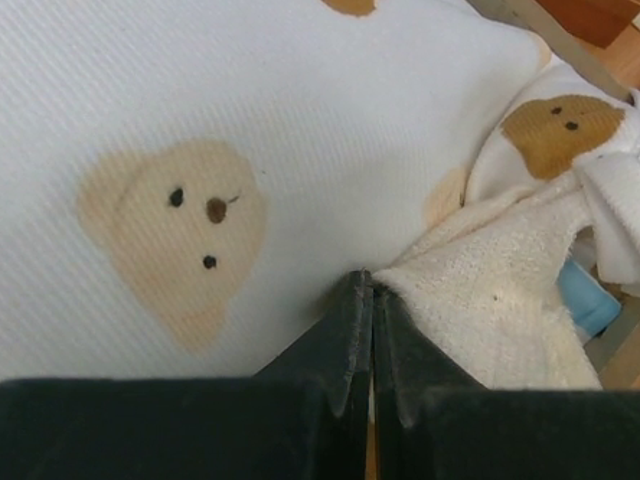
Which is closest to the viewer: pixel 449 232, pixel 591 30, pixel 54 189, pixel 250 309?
pixel 54 189

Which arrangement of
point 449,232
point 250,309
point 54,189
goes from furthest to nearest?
point 449,232 → point 250,309 → point 54,189

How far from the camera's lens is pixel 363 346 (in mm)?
98

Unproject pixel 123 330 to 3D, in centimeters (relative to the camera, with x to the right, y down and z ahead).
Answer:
(-3.3, 1.5, 10.0)

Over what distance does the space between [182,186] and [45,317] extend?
30mm

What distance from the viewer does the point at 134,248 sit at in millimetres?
99

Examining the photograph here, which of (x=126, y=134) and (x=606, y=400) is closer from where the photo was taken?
(x=606, y=400)

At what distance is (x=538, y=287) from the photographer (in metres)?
0.128

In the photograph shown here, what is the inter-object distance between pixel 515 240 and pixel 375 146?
3.9cm

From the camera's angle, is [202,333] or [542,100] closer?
[202,333]

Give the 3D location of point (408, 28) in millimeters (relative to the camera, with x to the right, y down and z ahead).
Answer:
(22, -52, 135)

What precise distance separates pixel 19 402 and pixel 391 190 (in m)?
0.102

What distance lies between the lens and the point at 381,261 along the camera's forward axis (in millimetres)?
132

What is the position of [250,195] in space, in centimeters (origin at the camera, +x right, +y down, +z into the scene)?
(-1.3, -0.9, 11.0)

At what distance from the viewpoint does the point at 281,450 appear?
3.4 cm

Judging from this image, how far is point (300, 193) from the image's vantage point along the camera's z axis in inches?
4.57

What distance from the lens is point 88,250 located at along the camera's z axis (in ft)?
0.312

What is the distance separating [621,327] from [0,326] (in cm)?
20.0

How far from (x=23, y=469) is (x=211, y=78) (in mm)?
83

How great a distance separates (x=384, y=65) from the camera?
0.128 metres

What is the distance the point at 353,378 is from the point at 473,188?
0.256ft

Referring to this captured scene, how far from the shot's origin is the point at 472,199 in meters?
0.143
